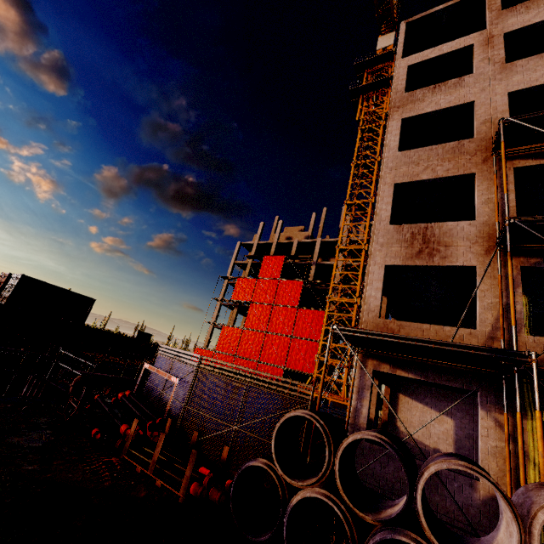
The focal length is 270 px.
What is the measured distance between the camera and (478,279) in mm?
8969

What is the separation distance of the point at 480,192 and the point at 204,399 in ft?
39.6

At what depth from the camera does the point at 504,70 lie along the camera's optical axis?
1180 centimetres

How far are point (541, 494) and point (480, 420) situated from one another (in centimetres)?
434

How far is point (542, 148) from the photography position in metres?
9.48

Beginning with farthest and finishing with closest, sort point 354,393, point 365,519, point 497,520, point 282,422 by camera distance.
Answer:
point 354,393 > point 497,520 > point 282,422 > point 365,519

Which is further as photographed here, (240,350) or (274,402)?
(240,350)

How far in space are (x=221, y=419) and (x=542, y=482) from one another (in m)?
6.69

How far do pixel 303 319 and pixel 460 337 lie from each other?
27584 millimetres

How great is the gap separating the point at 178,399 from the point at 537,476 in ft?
32.1

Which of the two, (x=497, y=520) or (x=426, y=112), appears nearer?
(x=497, y=520)

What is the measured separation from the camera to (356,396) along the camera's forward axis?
9.23 m

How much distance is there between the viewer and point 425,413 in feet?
47.6

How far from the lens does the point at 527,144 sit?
9.66m

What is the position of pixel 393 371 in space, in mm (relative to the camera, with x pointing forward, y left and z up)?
(9016, -4015, -3310)

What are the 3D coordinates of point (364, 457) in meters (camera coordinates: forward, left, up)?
(8.41, -2.85, -5.75)

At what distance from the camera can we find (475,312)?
46.2ft

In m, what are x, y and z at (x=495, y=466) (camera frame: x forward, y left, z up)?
(7.02, -5.78, -5.02)

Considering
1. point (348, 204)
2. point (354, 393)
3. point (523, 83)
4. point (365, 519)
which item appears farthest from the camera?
point (348, 204)

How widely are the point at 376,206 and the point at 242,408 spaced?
980 cm

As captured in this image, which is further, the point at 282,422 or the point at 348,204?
the point at 348,204

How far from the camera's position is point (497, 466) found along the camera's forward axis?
7012 millimetres

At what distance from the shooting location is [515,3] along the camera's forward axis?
1478 centimetres
